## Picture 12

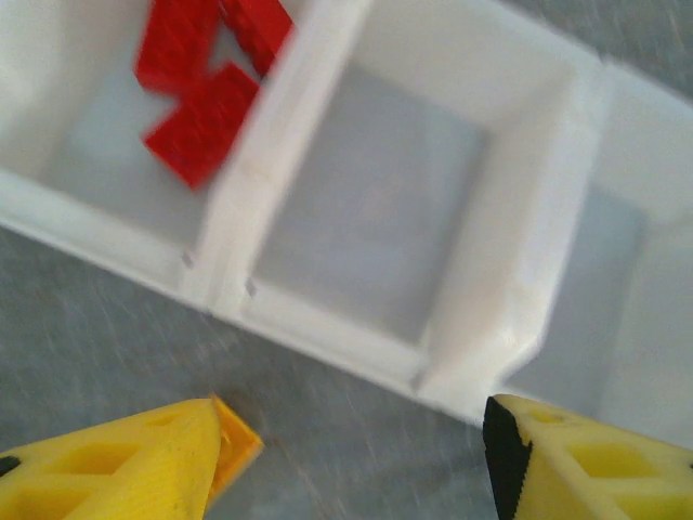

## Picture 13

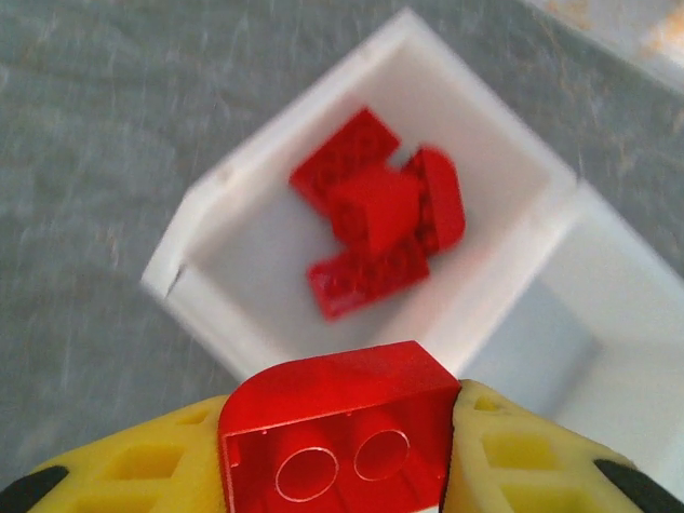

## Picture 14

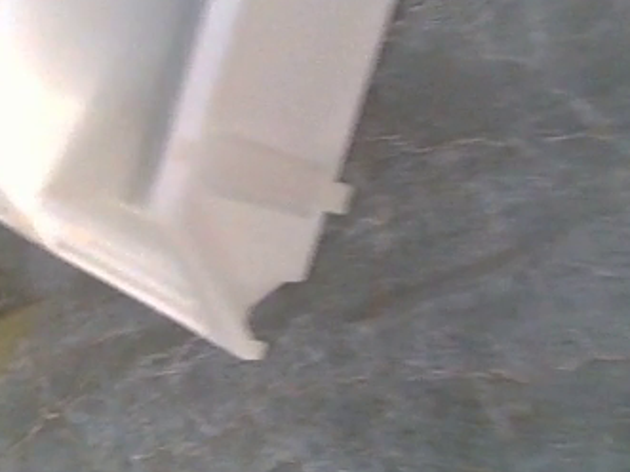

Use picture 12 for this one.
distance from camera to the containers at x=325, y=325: 19.5 cm
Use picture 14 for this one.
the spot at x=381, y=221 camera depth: 24.3 cm
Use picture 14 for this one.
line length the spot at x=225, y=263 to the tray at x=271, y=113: 4.4 cm
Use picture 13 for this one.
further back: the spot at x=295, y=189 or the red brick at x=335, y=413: the spot at x=295, y=189
